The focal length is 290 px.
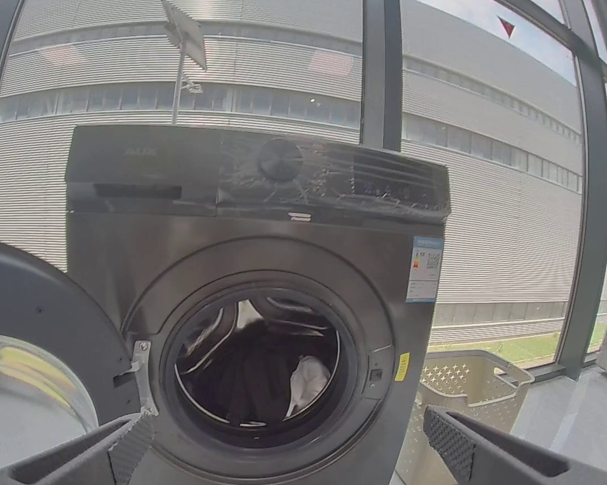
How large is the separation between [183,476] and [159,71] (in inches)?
45.33

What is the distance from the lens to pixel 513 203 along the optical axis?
1204 millimetres

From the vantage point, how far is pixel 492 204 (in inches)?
45.95

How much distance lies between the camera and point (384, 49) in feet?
2.81

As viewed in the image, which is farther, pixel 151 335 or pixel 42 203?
pixel 42 203

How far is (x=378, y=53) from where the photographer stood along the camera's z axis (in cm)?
89.2

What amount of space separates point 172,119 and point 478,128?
121.1 centimetres

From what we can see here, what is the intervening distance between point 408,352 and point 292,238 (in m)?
0.29

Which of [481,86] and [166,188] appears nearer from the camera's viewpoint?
[166,188]

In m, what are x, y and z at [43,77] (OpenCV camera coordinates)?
(-0.938, -0.639, 0.754)

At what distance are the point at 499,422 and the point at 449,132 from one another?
104.3 cm

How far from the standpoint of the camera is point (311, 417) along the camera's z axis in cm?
49.2

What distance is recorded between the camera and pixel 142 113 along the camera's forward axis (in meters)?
0.86

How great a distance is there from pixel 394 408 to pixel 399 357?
11.1 centimetres

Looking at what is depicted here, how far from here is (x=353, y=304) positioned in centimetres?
45.4

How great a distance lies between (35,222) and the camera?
2.618 feet

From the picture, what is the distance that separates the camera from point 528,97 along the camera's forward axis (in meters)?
1.21

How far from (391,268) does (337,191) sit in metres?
0.15

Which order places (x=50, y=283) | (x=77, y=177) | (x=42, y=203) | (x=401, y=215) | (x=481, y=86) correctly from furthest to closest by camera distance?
1. (x=481, y=86)
2. (x=42, y=203)
3. (x=401, y=215)
4. (x=77, y=177)
5. (x=50, y=283)

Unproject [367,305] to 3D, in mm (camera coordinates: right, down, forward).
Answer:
(103, 101, 459)

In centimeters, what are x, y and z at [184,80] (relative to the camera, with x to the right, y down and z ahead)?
(-39.5, -56.1, 88.3)

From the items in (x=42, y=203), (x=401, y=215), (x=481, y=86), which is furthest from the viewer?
(x=481, y=86)

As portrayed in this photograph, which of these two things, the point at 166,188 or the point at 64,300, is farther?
the point at 166,188
